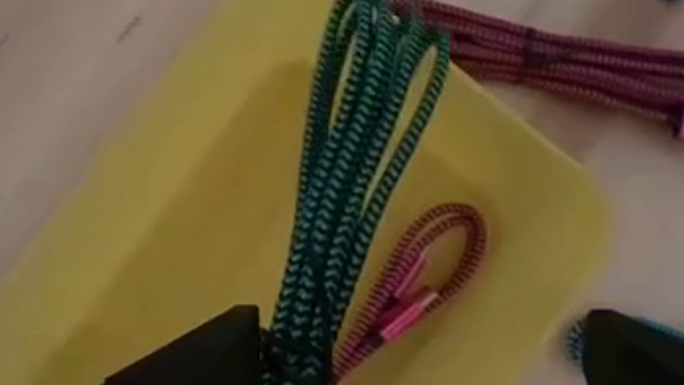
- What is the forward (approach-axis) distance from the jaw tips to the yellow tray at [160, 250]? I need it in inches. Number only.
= 4.5
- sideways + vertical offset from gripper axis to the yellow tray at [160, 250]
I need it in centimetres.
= left 8.8, down 2.8
